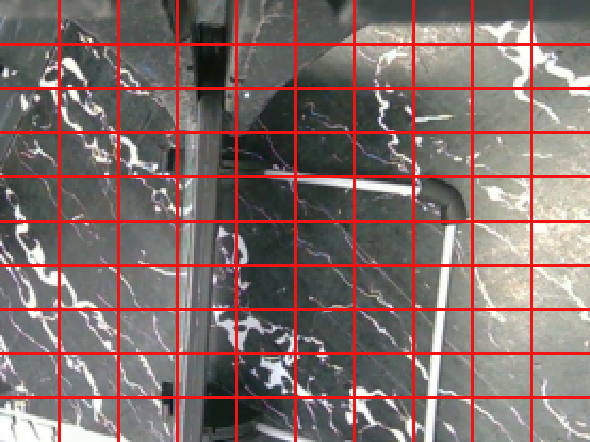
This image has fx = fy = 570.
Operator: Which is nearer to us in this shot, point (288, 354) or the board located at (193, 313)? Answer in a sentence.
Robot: The board located at (193, 313) is in front.
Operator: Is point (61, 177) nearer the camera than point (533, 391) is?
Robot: no
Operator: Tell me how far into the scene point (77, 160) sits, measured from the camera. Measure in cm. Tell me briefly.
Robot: Roughly 40.2 centimeters.
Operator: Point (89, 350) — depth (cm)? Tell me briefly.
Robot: Around 43.4 centimeters.
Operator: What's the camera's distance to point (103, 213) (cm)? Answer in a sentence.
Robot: It's about 39.9 centimeters away.
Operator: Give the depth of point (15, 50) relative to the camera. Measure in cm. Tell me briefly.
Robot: 41.6 centimeters, roughly.
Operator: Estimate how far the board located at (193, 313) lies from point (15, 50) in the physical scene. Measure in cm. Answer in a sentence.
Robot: I get 38.1 centimeters.
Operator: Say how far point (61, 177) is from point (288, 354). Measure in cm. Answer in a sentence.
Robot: My estimate is 21.7 centimeters.
